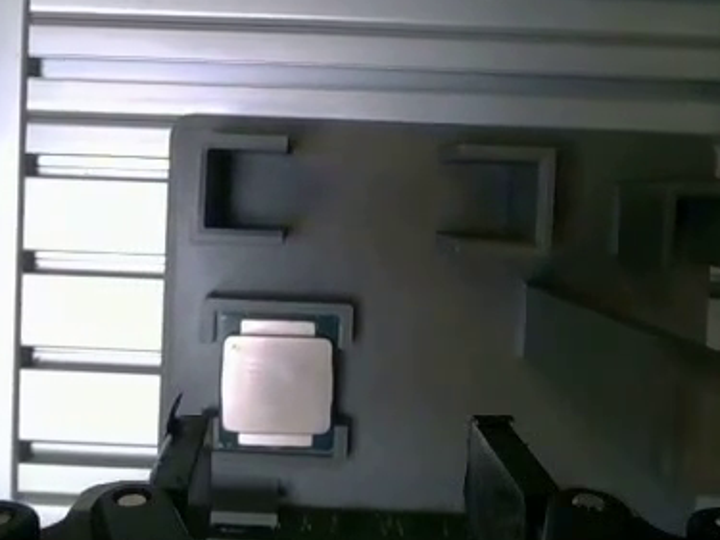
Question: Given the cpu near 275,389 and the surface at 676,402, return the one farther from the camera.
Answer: the cpu near 275,389

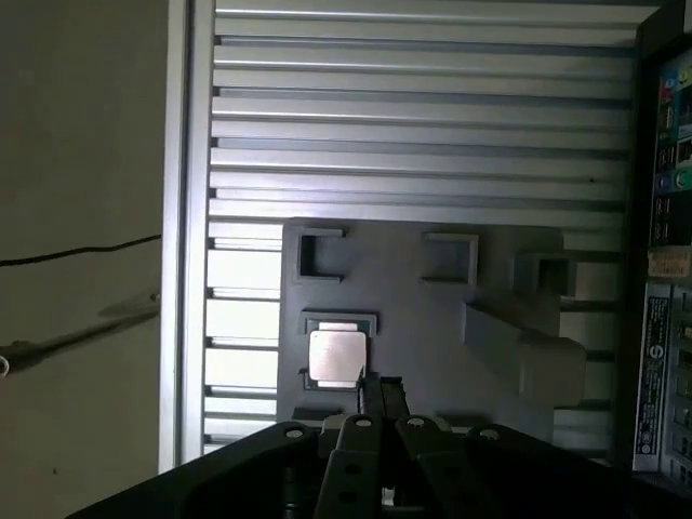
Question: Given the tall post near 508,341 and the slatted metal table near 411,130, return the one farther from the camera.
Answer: the slatted metal table

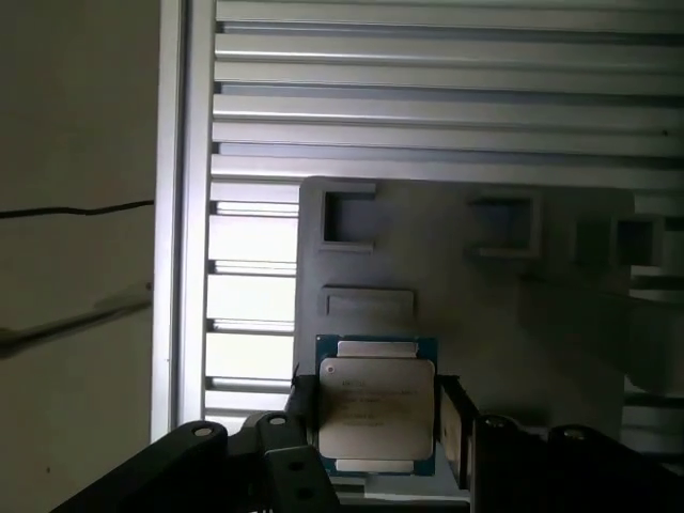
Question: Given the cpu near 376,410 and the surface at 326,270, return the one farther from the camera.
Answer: the surface at 326,270

